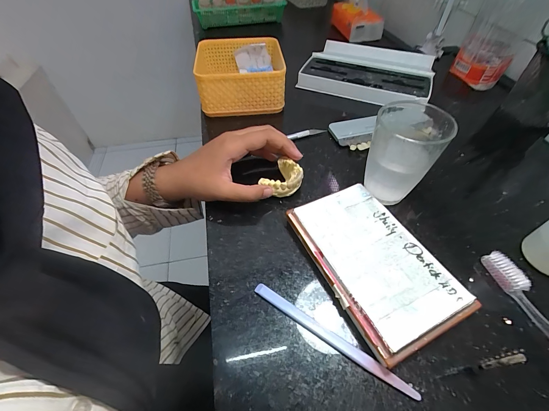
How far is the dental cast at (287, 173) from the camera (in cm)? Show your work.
Endpoints: (300, 166), (272, 195)
Actual size ≈ 4.6 cm
Size in the image = √((300 − 272)² + (195 − 166)²) = 40 px
Focal length ≈ 260 px
Depth = focal length × actual size ÷ size in the image = 260 × 4.6 ÷ 40 = 29.9 cm
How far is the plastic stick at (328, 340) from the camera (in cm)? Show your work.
Endpoints: (255, 287), (420, 399)
Actual size ≈ 15.8 cm
Size in the image = √((420 − 255)² + (399 − 287)²) = 199 px
Depth = focal length × actual size ÷ size in the image = 260 × 15.8 ÷ 199 = 20.6 cm
